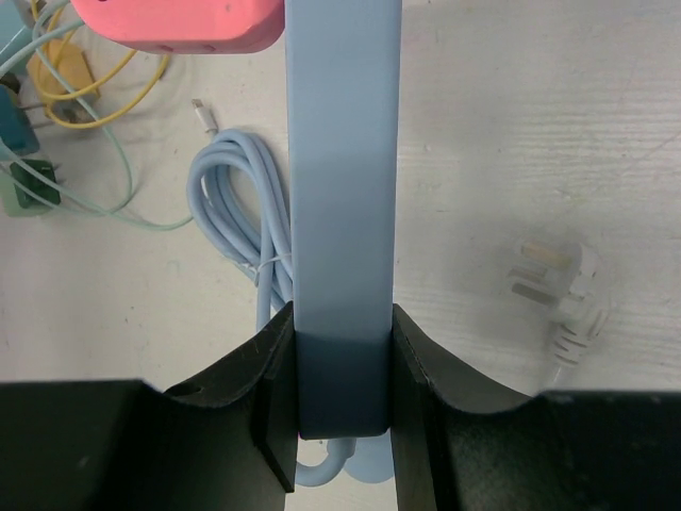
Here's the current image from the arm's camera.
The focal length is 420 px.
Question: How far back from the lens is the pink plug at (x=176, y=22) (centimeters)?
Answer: 10

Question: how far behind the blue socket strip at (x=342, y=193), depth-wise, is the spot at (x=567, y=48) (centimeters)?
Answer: 7

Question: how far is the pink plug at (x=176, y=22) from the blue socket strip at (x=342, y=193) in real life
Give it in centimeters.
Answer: 6

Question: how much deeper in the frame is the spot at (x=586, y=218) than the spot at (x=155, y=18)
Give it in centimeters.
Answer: 8

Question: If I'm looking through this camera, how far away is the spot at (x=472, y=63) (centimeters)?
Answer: 19

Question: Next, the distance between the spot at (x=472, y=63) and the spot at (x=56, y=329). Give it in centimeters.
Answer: 42

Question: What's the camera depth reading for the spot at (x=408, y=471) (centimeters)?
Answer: 10

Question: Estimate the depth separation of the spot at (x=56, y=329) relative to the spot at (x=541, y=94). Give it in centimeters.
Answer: 22

